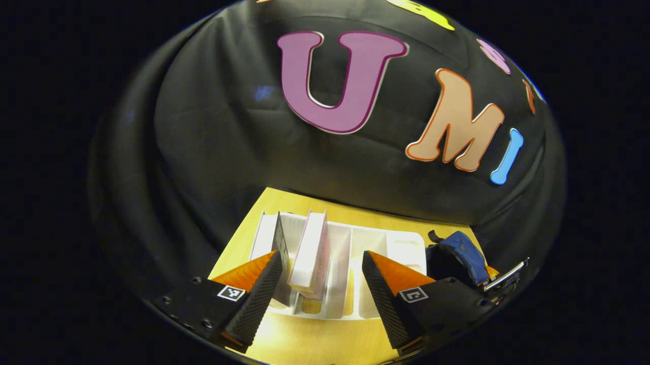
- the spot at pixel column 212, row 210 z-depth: 506 millimetres
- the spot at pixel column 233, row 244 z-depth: 372 millimetres
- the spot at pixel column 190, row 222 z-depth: 463 millimetres
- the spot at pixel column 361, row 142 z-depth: 388 millimetres
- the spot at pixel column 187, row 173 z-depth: 372 millimetres
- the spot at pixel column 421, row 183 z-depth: 458 millimetres
